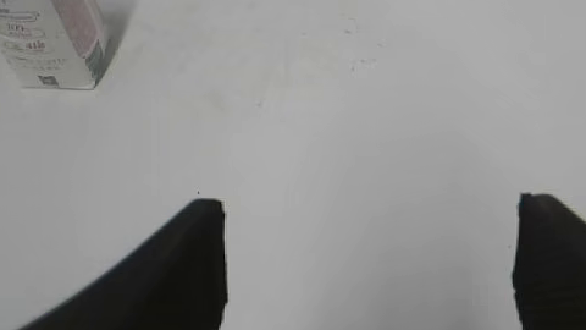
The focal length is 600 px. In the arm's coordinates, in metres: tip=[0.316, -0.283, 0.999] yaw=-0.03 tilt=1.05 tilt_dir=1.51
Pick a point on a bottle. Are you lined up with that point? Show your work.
Bottle: pixel (45, 9)
Going straight down, the gripper lands: below the image
Error right in the image ~ -0.186 m
Error up in the image ~ 0.222 m
Image right, in the arm's axes = (cos(yaw), sin(yaw)) = (cos(-0.03), sin(-0.03)) = (1.000, -0.030)
Image up, in the arm's axes = (-sin(yaw), cos(yaw)) = (0.030, 1.000)
Move = error right * image right + error up * image up = -0.186 * (1.000, -0.030) + 0.222 * (0.030, 1.000) = (-0.179, 0.228) m
Target = tip + move = (0.316, -0.283) + (-0.179, 0.228) = (0.137, -0.055) m
Distance to move = sqrt((-0.179)**2 + 0.228**2) = 0.290 m
Lined up (within 0.02 m)? 0.290 >= 0.02, so no
